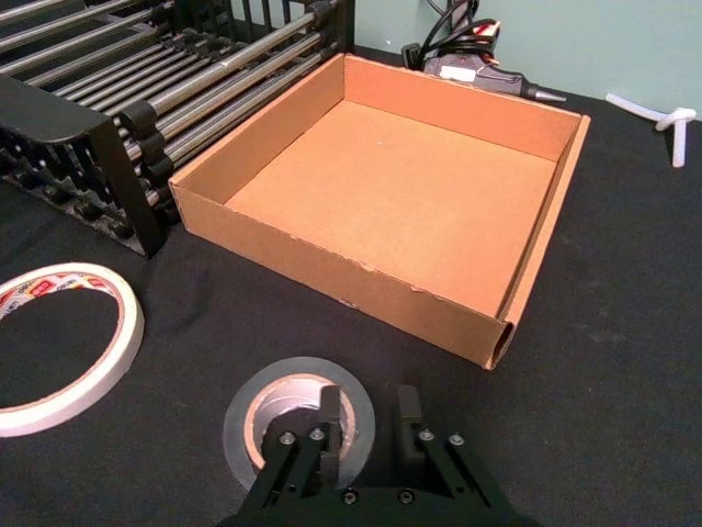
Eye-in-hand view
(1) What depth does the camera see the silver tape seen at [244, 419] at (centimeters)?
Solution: About 18.5 cm
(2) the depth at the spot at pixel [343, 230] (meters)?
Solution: About 0.273 m
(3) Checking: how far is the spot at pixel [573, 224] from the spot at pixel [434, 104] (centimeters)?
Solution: About 14.4 cm
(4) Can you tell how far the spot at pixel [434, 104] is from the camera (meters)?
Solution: About 0.346 m
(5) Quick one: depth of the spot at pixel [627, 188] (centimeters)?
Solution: About 30.8 cm
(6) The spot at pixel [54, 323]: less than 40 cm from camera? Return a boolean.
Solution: True
